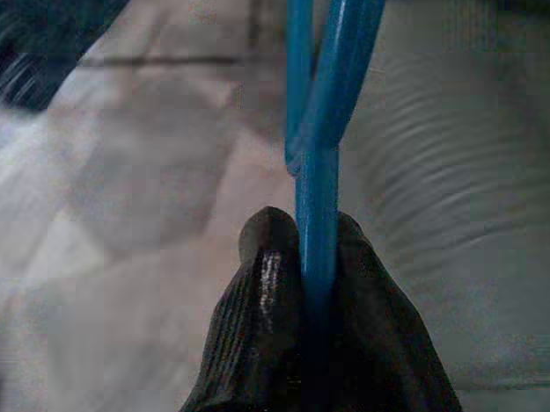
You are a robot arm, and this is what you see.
The camera is separated from the point at (106, 301) by 26.0 in.
For the point at (151, 262) versus the point at (209, 172), the deeper object is the point at (209, 172).
Comparing how far the point at (412, 93) and the point at (162, 355) are from the camera, the nearer is the point at (412, 93).
